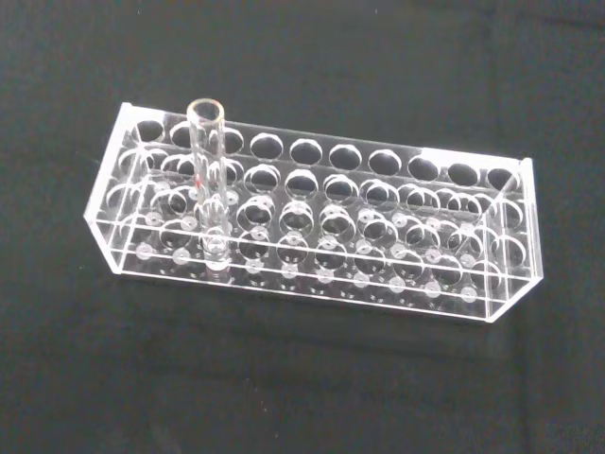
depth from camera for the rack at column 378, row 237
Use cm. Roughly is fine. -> About 38 cm
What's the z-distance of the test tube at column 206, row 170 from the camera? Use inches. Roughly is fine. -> About 11 in
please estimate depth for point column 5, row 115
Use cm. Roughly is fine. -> About 43 cm
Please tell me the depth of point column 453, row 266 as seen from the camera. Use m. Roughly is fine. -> About 0.37 m
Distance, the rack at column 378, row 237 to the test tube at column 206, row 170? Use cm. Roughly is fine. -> About 14 cm
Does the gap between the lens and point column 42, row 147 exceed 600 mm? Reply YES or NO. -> NO
